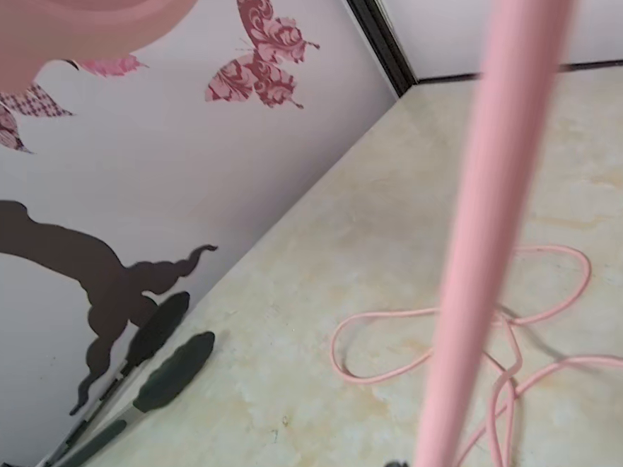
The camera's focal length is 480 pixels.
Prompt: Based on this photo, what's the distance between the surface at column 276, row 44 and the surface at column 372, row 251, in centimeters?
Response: 37.6 cm

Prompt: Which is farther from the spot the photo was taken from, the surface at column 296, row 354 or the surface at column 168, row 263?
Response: The surface at column 168, row 263

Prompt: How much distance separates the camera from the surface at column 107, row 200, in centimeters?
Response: 66.6 cm

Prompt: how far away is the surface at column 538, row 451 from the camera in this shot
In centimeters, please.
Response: 25.2 cm

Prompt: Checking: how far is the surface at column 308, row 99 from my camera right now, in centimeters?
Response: 75.4 cm

